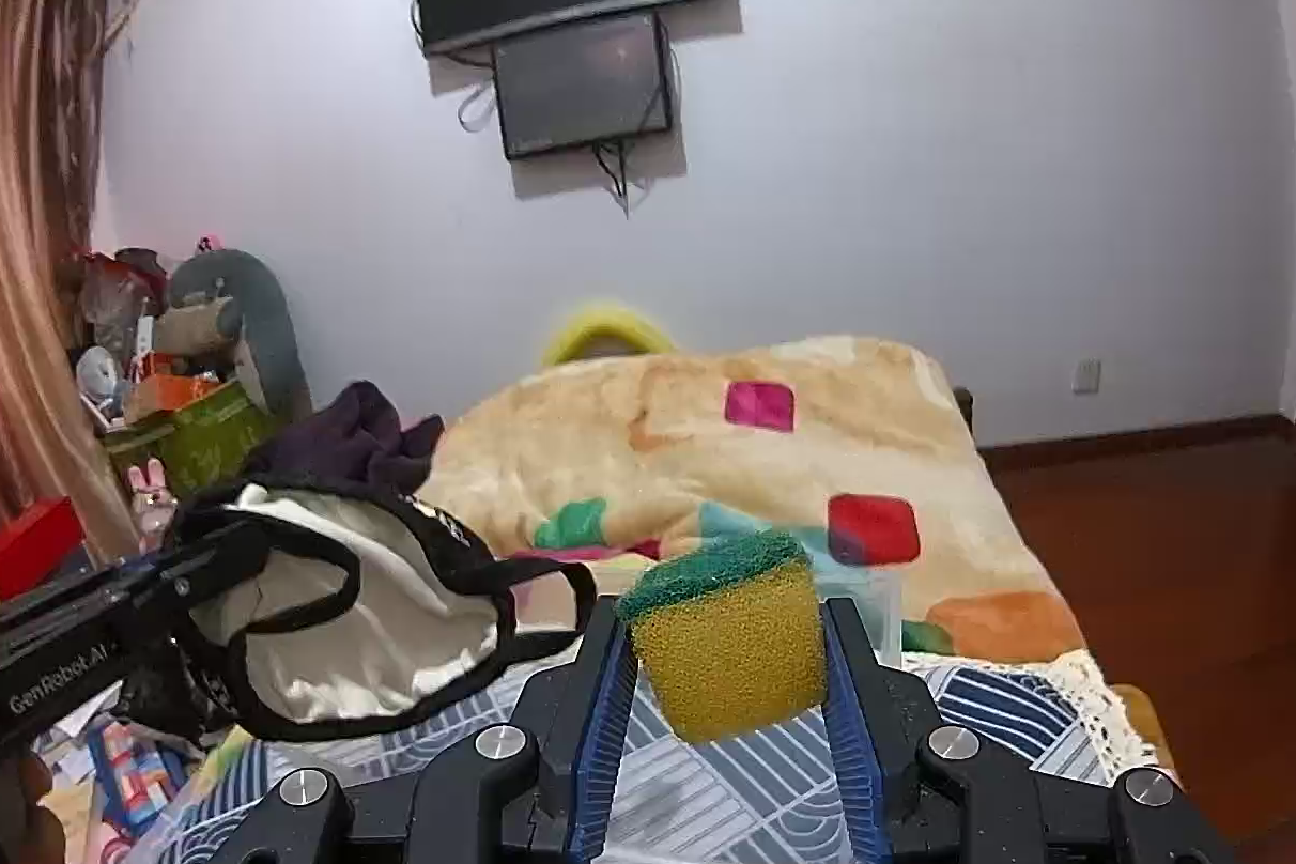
With one ping from a sonar on the camera, would it pick up the echo off the sponge after the one off the mask?
no
Scanning the photo from right to left, which object comes up first: the mask or the sponge?
the sponge
If the camera were centred on the sponge and should pan to centre the mask, which pan direction would be an error, right or left?
right
Moving straight at a fixed speed, which of the mask or the sponge would take the camera more seconds to touch?
the mask
